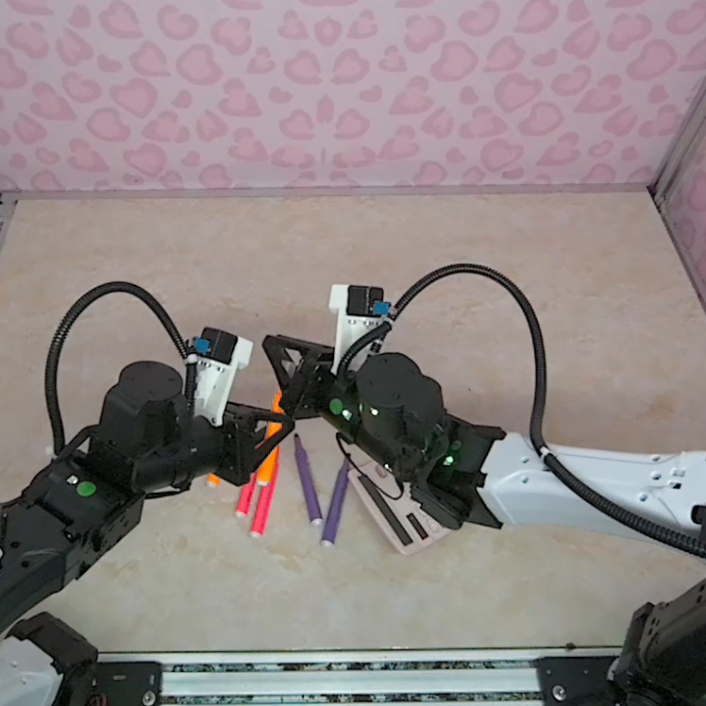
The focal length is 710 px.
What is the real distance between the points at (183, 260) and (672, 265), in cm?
79.1
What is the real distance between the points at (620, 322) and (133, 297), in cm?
76.0
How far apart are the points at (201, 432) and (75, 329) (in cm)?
17.0
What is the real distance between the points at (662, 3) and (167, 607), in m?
1.026
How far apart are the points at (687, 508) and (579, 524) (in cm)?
9.9
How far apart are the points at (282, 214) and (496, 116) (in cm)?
38.8
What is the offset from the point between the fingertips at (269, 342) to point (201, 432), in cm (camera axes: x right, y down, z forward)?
-6.3, 7.6, -9.7
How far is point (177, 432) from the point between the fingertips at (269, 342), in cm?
15.7
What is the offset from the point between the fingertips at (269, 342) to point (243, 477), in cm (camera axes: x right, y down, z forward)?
-2.3, 11.7, -10.3
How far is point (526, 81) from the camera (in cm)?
110.4
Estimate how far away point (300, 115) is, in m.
1.151
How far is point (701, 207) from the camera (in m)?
1.171
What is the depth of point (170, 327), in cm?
68.9
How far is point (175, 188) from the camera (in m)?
1.261
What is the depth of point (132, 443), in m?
0.606
